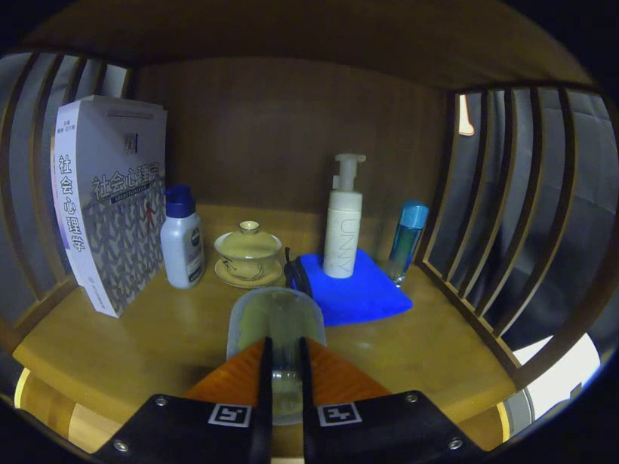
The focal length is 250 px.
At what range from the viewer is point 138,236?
9.33 inches

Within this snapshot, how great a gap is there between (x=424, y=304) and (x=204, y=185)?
1.213 ft

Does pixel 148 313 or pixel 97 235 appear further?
pixel 148 313

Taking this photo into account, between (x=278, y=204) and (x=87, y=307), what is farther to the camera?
(x=278, y=204)

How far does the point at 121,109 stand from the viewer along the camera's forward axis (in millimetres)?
157

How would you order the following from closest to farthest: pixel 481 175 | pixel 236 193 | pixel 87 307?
pixel 87 307, pixel 481 175, pixel 236 193

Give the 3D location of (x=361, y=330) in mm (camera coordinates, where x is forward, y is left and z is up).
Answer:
(244, -59, -120)

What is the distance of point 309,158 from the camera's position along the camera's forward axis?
1.120ft

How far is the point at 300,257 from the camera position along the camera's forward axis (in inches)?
14.12

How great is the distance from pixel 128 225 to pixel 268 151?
0.217 metres

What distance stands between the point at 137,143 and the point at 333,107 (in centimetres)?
26.3

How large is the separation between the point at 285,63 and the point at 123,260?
1.193ft

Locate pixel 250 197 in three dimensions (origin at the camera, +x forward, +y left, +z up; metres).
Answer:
(0.356, 0.086, 0.059)

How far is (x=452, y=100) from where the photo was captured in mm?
298

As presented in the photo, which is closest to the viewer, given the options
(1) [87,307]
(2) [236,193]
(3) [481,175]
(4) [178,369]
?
(4) [178,369]

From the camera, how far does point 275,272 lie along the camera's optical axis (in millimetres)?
306

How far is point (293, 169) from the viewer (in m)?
0.346

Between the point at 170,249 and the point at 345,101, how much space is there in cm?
32.2

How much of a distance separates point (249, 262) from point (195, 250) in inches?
2.69

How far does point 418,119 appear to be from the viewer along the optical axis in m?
0.328

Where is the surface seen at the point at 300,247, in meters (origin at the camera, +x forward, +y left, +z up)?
(0.398, 0.014, -0.029)

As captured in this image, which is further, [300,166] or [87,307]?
[300,166]

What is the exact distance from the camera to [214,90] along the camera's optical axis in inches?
11.10
